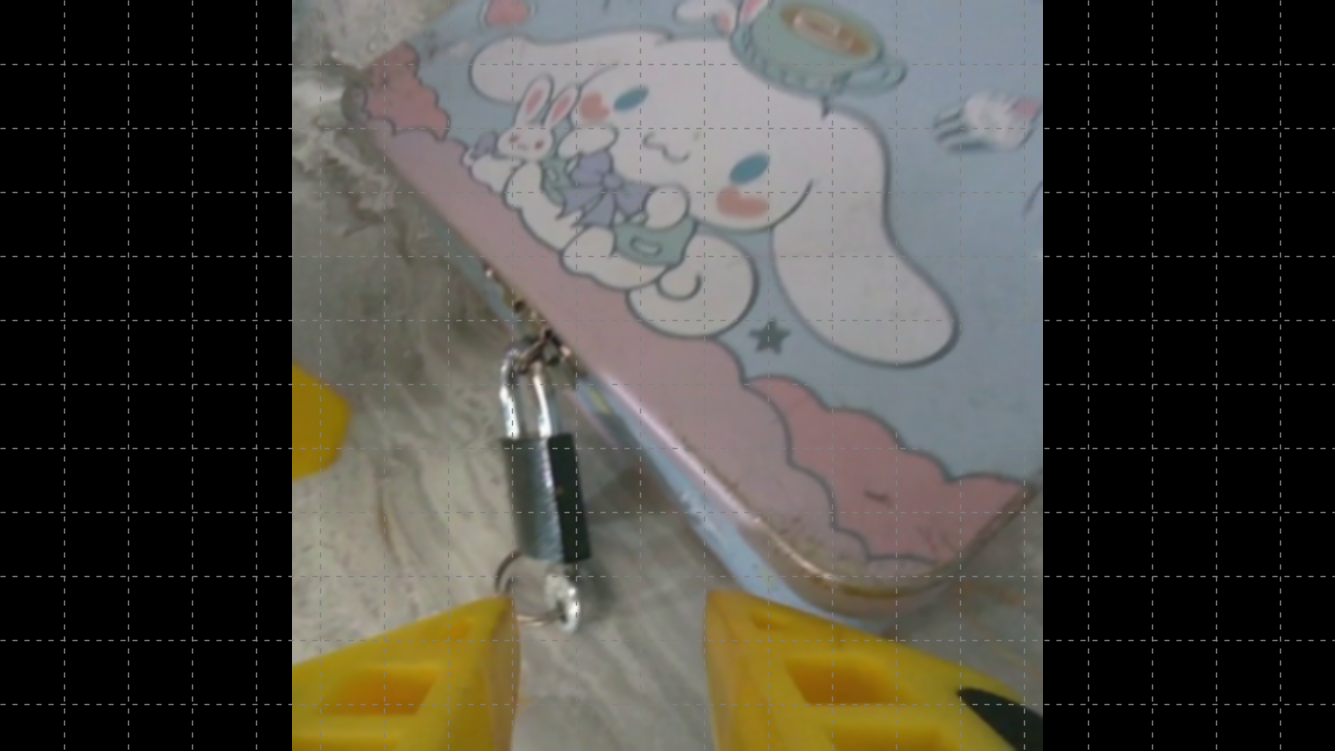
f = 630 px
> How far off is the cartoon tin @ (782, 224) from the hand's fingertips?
2.7 in.
